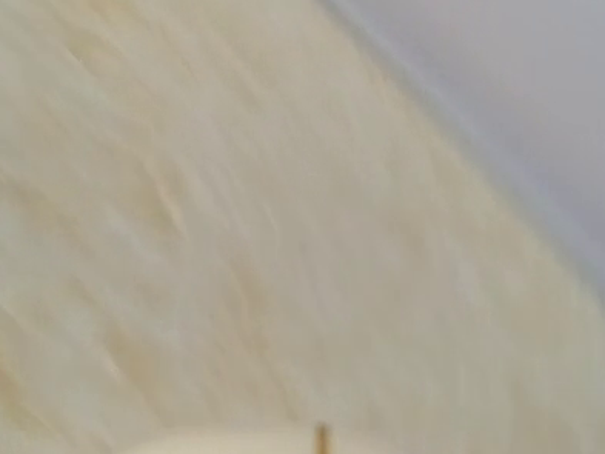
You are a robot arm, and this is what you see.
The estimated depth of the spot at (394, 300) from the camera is 39.4 centimetres.
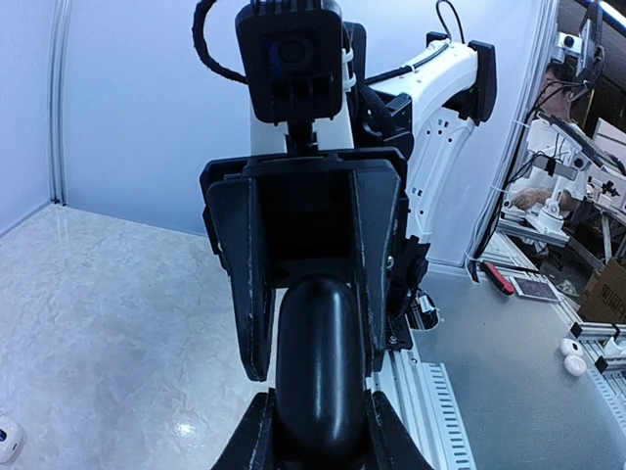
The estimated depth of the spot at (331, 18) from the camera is 9.7 centimetres.
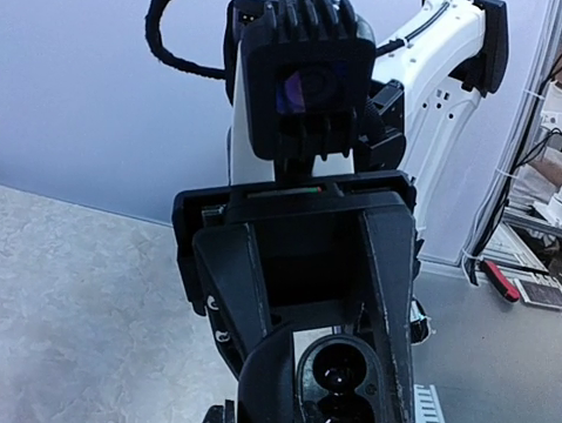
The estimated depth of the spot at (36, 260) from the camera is 50.3 centimetres.
